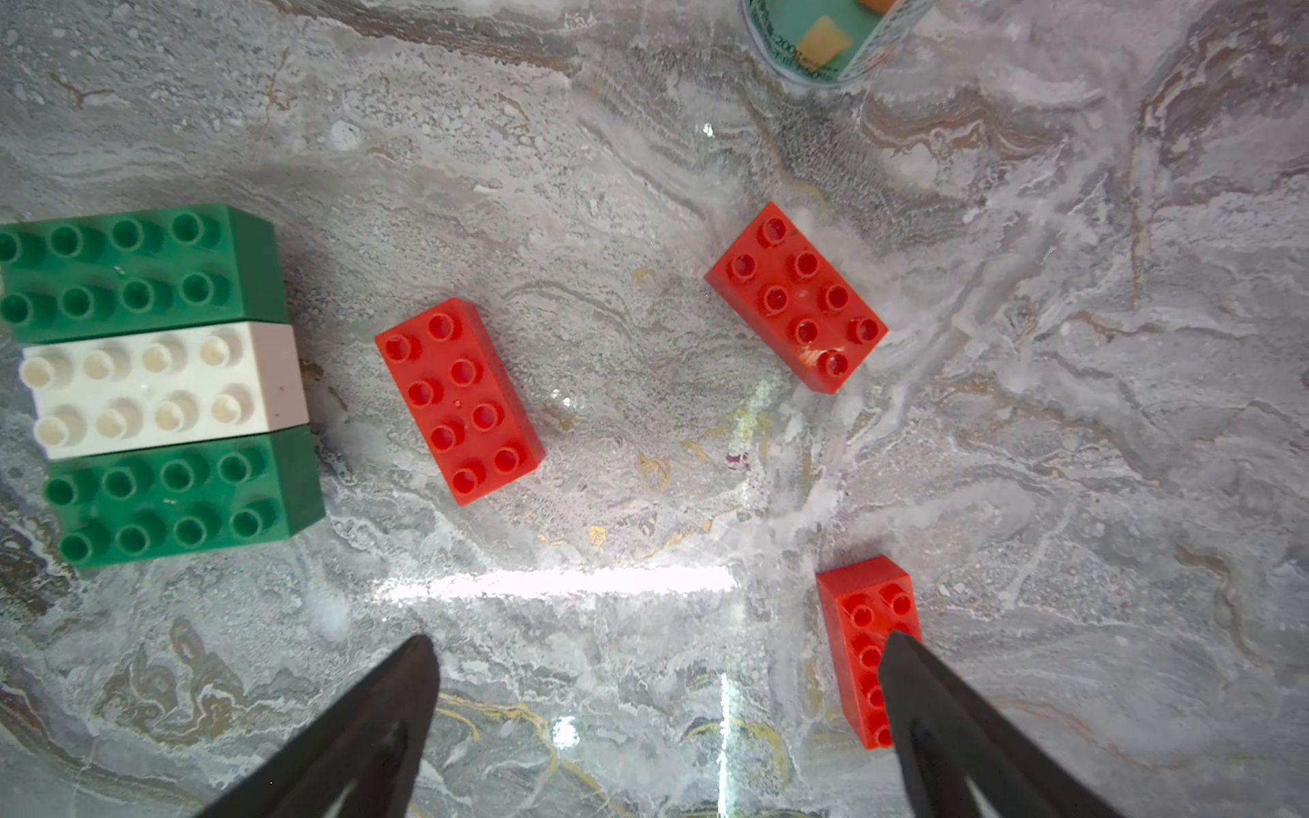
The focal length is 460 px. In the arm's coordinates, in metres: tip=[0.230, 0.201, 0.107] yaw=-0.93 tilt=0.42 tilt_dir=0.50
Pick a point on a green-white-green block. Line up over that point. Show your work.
Green-white-green block: pixel (161, 382)
Going straight down, the gripper lands at: (643, 520)
Error right in the picture ≈ -0.145 m
Error up in the picture ≈ 0.053 m
Picture right, in the arm's axes = (cos(yaw), sin(yaw)) = (cos(-0.93), sin(-0.93)) = (0.598, -0.802)
Picture up, in the arm's axes = (-sin(yaw), cos(yaw)) = (0.802, 0.598)
Move = error right × picture right + error up × picture up = -0.145 × (0.598, -0.802) + 0.053 × (0.802, 0.598) = (-0.044, 0.148) m
Target = tip + move = (0.230, 0.201) + (-0.044, 0.148) = (0.186, 0.349) m
Distance to move = √((-0.044)² + 0.148²) = 0.154 m
Already lined up (within 0.02 m)? 0.154 ≥ 0.02, so no
